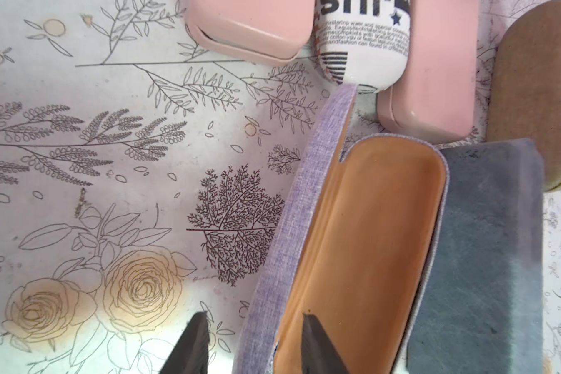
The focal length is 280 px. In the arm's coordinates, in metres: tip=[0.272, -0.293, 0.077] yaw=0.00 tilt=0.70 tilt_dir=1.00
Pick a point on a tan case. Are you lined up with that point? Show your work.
Tan case: at (539, 93)
Spot straight below the gripper: (214, 273)
Gap right in the image ~ 0.258 m
Gap up in the image ~ 0.118 m
Image right, in the arm's axes = (cos(yaw), sin(yaw)) = (cos(0.00), sin(0.00)) = (1.000, 0.000)
Image up, in the arm's axes = (-sin(yaw), cos(yaw)) = (0.000, 1.000)
Move = gap right * image right + gap up * image up = 0.258 * (1.000, 0.000) + 0.118 * (0.000, 1.000) = (0.258, 0.118) m
New position = tip + move = (0.272, -0.293) + (0.258, 0.118) = (0.530, -0.175) m
Length of the move = sqrt(0.258**2 + 0.118**2) = 0.284 m
Lined up (within 0.02 m)? 0.284 >= 0.02, so no
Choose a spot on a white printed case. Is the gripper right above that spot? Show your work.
White printed case: at (366, 1)
Spot straight below the gripper: (214, 273)
Gap right in the image ~ 0.081 m
Gap up in the image ~ 0.149 m
Image right, in the arm's axes = (cos(yaw), sin(yaw)) = (cos(0.00), sin(0.00)) = (1.000, 0.000)
Image up, in the arm's axes = (-sin(yaw), cos(yaw)) = (0.000, 1.000)
Move = gap right * image right + gap up * image up = 0.081 * (1.000, 0.000) + 0.149 * (0.000, 1.000) = (0.081, 0.149) m
New position = tip + move = (0.272, -0.293) + (0.081, 0.149) = (0.353, -0.144) m
Length of the move = sqrt(0.081**2 + 0.149**2) = 0.170 m
Lined up (within 0.02 m)? 0.170 >= 0.02, so no
